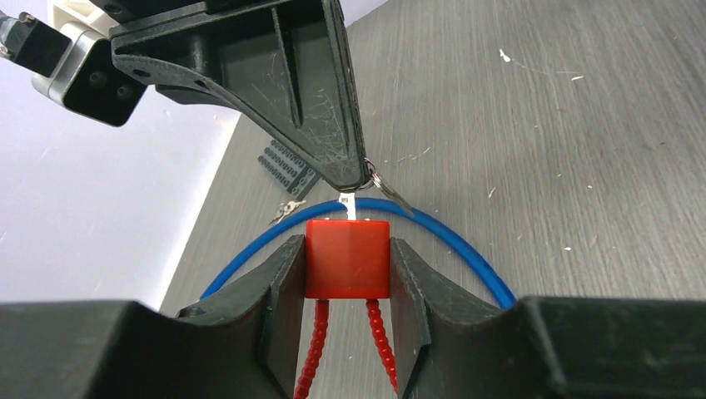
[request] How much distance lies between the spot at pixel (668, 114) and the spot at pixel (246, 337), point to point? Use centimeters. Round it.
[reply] Looks like 31 centimetres.
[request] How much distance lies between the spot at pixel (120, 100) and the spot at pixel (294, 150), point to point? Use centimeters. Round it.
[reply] Looks like 12 centimetres.
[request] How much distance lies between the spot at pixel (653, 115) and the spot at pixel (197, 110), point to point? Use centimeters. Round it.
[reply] Looks like 74 centimetres.
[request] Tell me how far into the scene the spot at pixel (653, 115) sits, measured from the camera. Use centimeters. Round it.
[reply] Close to 25 centimetres.
